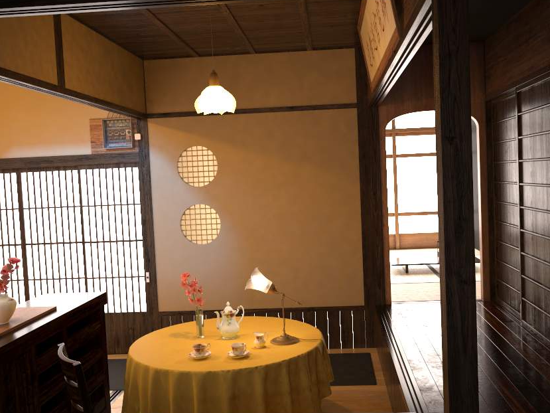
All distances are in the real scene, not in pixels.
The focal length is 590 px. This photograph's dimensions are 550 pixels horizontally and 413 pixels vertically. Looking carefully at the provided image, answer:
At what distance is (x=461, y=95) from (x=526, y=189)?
9.98 ft

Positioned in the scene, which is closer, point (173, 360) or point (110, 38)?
point (173, 360)

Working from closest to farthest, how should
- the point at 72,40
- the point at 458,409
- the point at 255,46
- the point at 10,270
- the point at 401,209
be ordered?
1. the point at 458,409
2. the point at 10,270
3. the point at 72,40
4. the point at 255,46
5. the point at 401,209

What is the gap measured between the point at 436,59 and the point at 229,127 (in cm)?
411

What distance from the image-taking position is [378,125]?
585 cm

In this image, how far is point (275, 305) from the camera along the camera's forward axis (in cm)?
606

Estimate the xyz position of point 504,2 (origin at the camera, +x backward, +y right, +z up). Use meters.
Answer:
(-4.37, 1.73, 1.53)

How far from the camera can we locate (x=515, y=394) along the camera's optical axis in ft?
11.3

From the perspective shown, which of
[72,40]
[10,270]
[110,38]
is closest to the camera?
[10,270]

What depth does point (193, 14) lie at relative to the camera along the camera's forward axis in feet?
14.8

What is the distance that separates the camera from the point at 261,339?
3805 millimetres

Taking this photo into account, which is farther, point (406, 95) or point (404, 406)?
point (406, 95)

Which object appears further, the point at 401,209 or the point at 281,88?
the point at 401,209

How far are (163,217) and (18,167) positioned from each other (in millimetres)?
1614

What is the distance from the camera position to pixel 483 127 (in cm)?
576

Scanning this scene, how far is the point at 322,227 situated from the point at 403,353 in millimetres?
1913

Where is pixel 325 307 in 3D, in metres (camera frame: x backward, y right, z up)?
(-6.01, 0.52, -1.04)

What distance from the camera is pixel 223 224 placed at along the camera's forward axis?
6.07 m

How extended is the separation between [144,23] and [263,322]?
2.52 m

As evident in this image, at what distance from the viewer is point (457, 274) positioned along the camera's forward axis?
2039mm

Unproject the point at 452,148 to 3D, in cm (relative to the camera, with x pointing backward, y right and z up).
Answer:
(-202, 62, 20)

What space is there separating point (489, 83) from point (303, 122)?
1837mm

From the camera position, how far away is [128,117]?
20.0ft
